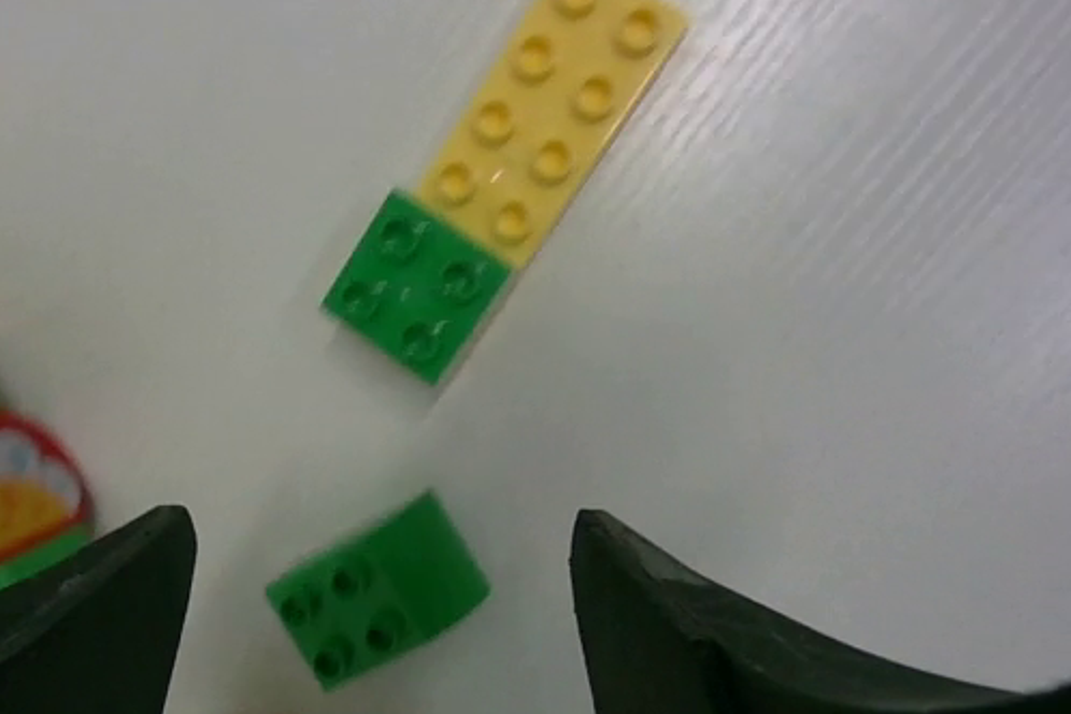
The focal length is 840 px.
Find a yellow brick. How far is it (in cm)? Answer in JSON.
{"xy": [592, 41], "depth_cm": 18.3}
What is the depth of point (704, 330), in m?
0.20
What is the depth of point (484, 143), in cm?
19.0
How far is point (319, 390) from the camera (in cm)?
22.2
